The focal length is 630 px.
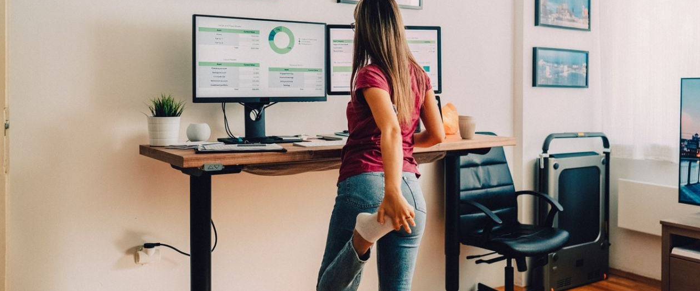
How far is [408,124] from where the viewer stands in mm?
1922

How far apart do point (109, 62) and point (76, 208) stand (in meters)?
0.57

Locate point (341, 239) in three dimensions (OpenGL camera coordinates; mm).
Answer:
(-27, -282, -1894)

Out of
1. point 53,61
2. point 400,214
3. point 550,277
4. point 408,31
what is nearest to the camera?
point 400,214

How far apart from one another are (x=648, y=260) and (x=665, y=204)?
0.39m

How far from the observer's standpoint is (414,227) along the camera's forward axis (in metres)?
1.90

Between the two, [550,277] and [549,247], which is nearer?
[549,247]

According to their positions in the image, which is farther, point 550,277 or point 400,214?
point 550,277

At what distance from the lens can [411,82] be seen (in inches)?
77.0

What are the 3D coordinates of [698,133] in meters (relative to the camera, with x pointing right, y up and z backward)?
(1.65, 0.06, -3.05)

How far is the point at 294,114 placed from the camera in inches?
109

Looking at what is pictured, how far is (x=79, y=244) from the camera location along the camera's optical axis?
2.40m

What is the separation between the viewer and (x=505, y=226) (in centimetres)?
318

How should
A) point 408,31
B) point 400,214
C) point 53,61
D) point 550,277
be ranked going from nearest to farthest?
1. point 400,214
2. point 53,61
3. point 408,31
4. point 550,277

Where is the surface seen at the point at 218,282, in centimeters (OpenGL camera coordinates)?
(-56, -58, -266)

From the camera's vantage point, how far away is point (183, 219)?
2584mm

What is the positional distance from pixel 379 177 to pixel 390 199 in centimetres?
14

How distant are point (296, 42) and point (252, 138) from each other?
1.38ft

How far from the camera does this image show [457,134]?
2.78 metres

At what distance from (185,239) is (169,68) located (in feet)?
2.31

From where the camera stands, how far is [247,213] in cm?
271

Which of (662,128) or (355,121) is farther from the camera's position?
(662,128)

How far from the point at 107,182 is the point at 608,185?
2730 mm
